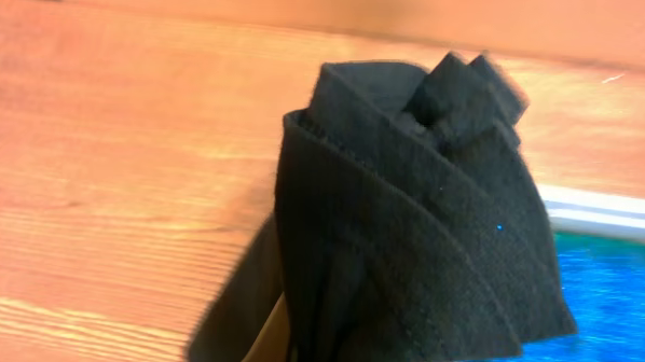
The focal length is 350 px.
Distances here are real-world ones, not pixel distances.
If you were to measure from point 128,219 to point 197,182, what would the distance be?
0.296ft

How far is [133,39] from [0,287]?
1.085 ft

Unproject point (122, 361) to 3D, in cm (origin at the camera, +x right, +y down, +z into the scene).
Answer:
(-21.9, 19.7, 37.6)

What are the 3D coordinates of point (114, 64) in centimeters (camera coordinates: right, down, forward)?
(-26.1, -14.7, 43.7)

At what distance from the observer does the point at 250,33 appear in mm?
436

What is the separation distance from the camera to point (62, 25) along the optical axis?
0.450 m

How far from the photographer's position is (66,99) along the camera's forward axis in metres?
0.432

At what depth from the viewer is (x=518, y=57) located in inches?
16.40

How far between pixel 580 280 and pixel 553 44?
263 millimetres

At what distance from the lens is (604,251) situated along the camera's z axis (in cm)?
33.1

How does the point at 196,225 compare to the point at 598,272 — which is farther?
the point at 196,225

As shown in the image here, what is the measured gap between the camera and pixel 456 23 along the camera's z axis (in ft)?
1.314

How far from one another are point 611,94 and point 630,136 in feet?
0.175

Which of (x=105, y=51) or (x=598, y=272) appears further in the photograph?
(x=105, y=51)

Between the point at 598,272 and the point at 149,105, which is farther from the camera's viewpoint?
the point at 149,105

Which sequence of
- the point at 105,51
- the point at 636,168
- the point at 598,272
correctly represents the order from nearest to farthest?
the point at 598,272
the point at 636,168
the point at 105,51

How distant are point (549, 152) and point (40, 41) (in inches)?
25.21

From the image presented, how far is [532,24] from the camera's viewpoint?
1.274ft

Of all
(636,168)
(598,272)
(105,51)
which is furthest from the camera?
(105,51)

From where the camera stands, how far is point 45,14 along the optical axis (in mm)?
453

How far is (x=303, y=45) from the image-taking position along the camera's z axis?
0.431 m

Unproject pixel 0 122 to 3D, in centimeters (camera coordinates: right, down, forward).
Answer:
(-39.9, -7.3, 43.0)

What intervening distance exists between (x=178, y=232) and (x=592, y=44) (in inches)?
20.22
